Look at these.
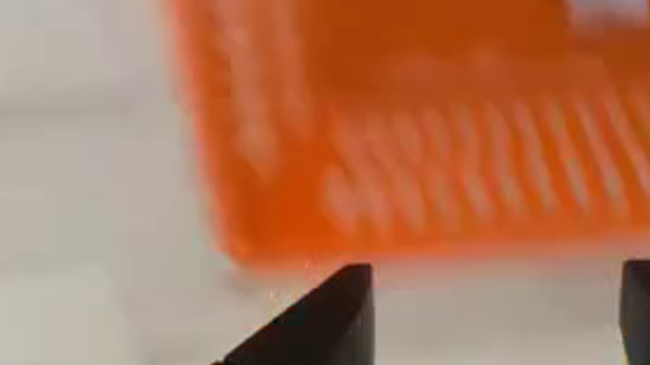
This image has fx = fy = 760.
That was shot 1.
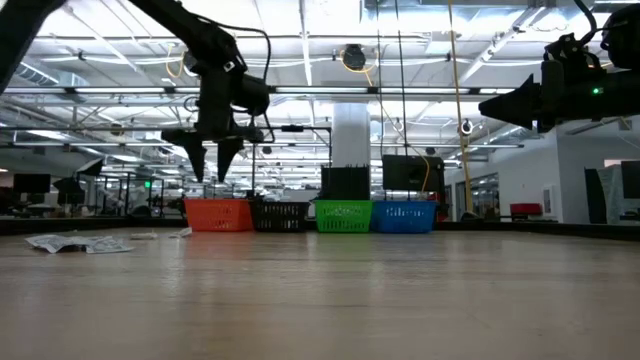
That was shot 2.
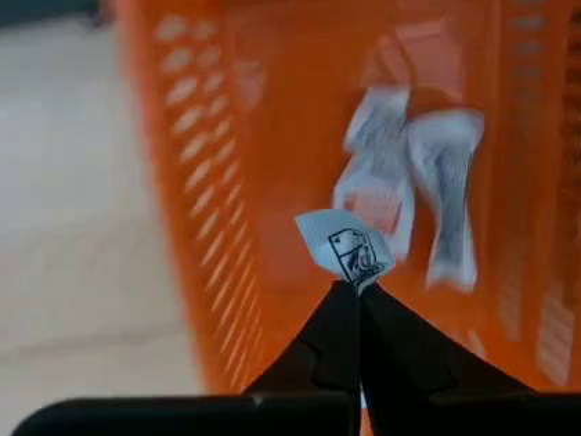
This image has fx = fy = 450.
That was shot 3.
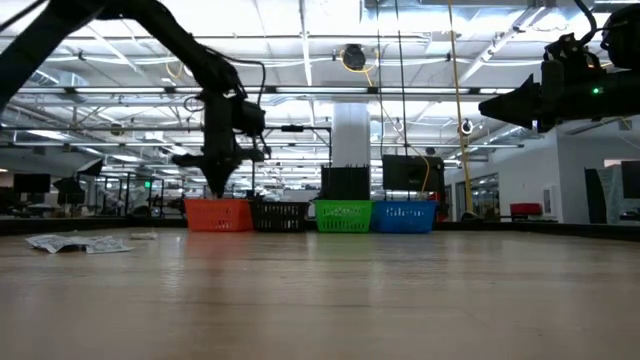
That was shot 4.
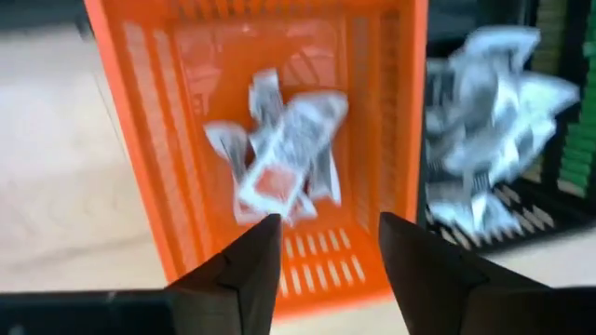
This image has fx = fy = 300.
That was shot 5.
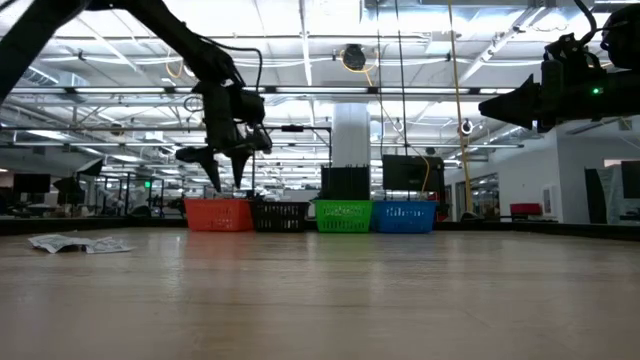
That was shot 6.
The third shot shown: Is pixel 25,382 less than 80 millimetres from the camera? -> no
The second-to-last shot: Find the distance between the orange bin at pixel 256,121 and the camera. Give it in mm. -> approx. 155 millimetres
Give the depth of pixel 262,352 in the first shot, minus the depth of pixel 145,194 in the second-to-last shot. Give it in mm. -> -34 millimetres
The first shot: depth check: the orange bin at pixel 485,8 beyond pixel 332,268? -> yes
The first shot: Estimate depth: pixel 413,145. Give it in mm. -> approx. 171 millimetres
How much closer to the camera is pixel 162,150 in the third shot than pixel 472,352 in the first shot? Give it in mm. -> 117 millimetres
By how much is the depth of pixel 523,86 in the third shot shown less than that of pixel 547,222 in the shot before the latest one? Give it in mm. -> 39 millimetres
